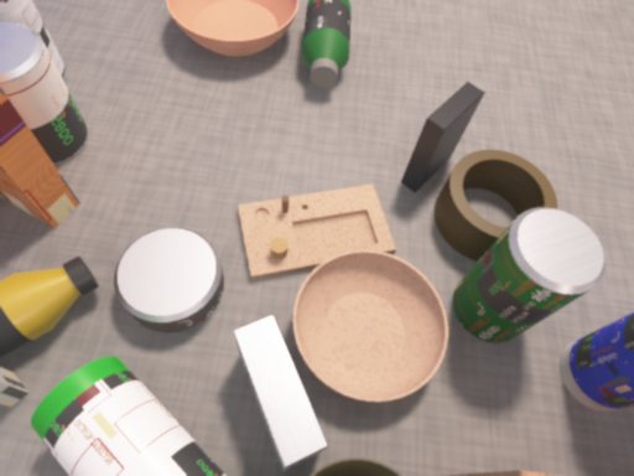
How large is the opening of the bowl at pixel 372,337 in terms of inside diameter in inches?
5

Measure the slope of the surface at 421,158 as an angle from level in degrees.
90

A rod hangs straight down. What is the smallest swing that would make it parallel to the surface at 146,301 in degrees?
90

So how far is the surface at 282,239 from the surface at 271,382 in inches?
5

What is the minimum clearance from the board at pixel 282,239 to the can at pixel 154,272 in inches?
1

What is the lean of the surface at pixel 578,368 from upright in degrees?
0

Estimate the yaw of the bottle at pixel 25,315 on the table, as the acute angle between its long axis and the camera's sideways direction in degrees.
37

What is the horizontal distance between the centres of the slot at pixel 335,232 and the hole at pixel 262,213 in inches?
3

